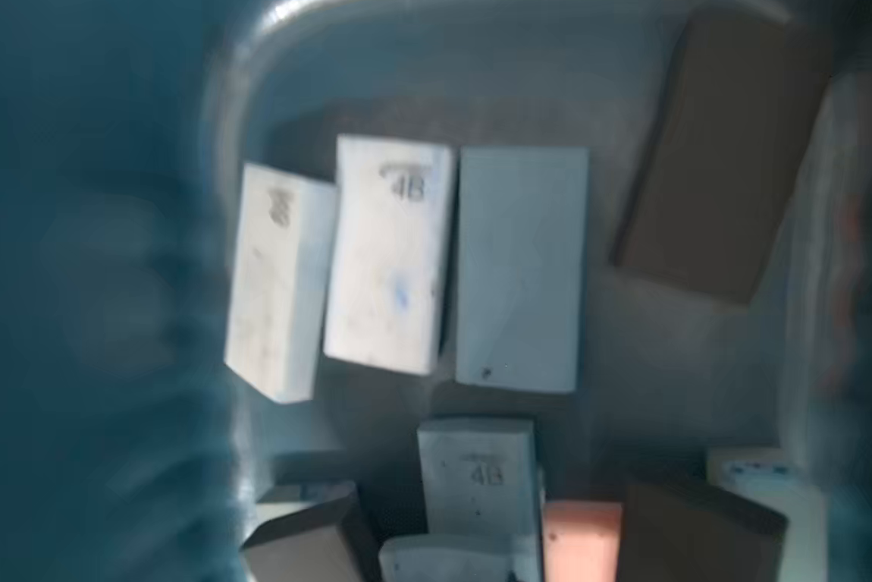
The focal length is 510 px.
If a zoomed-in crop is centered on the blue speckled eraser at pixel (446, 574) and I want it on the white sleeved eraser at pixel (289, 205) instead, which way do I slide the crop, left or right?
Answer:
left
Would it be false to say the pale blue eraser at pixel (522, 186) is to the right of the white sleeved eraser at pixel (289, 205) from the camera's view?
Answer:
no
